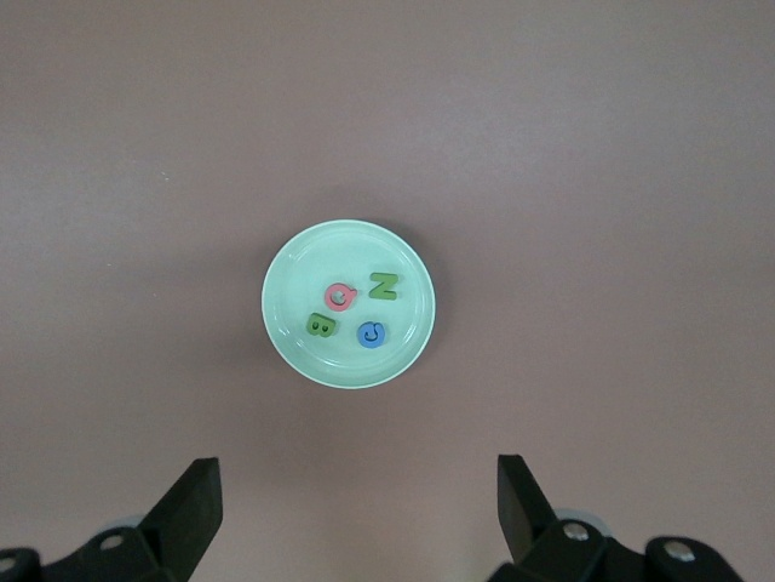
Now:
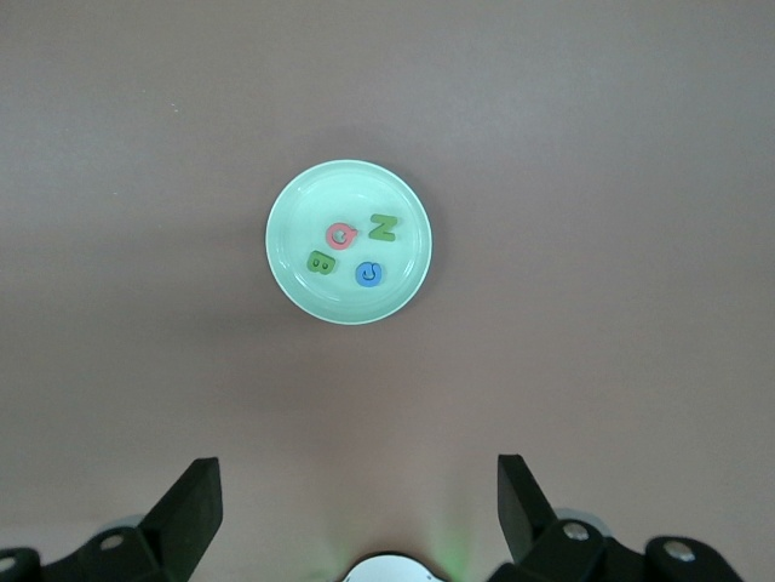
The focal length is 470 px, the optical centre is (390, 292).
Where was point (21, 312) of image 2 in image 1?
[17, 389]
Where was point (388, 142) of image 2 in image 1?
[383, 198]
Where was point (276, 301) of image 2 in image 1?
[277, 366]
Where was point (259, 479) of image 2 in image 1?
[268, 553]
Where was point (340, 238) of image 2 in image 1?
[340, 299]
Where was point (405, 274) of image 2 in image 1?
[409, 333]
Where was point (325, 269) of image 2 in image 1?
[325, 332]
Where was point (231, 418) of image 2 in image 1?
[236, 490]
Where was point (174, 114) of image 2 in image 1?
[165, 183]
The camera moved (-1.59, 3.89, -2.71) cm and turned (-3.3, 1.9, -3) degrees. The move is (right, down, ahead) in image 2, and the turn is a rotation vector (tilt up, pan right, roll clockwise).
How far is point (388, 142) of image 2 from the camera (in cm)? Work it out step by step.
In image 1: (383, 198)
Lens distortion: small
Without the rotation = (383, 198) rotated by (3.3, -1.9, 3) degrees = (373, 169)
Disparity in y = 169 − 142 = 27 px
Pixels from centre = 169 − 292 = -123 px
Depth = (focal length × move down − pixels from centre × move ahead) / disparity = (470 × 3.89 − (-123) × (-2.71)) / 27 = (1828.3 − 333.33) / 27 = 1494.97 / 27 = 55.4 cm
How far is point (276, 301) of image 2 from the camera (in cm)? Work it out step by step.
In image 1: (277, 366)
Lens distortion: small
Without the rotation = (277, 366) rotated by (3.3, -1.9, 3) degrees = (258, 333)
Disparity in y = 333 − 301 = 32 px
Pixels from centre = 333 − 292 = 41 px
Depth = (focal length × move down − pixels from centre × move ahead) / disparity = (470 × 3.89 − 41 × (-2.71)) / 32 = (1828.3 − (-111.11)) / 32 = 1939.41 / 32 = 60.6 cm
